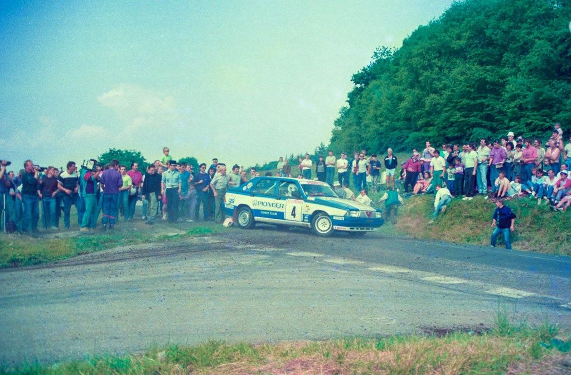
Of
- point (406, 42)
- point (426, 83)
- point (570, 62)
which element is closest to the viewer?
point (570, 62)

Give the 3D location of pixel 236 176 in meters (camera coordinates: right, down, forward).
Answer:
(-1.89, -0.44, 22.02)

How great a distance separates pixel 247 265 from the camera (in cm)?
1160

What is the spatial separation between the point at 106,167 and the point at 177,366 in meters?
14.3

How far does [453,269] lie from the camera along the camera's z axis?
39.5ft

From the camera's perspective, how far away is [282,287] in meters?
9.66

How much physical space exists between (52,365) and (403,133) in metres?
52.8

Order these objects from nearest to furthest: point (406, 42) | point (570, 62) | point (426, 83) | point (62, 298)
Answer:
point (62, 298)
point (570, 62)
point (426, 83)
point (406, 42)

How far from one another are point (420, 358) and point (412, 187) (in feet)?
57.8

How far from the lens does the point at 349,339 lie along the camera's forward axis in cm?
632

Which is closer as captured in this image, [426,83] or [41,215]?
[41,215]

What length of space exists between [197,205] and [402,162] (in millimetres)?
27017

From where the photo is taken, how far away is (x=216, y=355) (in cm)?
557

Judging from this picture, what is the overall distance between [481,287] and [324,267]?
3.05 metres

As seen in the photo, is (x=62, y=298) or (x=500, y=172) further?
(x=500, y=172)

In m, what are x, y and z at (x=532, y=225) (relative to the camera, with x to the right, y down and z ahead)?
(7.23, 1.12, 16.88)

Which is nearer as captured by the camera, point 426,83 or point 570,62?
point 570,62

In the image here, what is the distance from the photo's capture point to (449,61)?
51.9m

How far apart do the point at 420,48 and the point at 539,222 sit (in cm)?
4068

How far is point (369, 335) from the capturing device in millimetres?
6781

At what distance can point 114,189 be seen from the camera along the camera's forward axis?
17797 mm

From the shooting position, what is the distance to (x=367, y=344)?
5.93 meters

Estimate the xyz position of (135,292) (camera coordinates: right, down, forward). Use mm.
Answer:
(-2351, 1642, 9047)
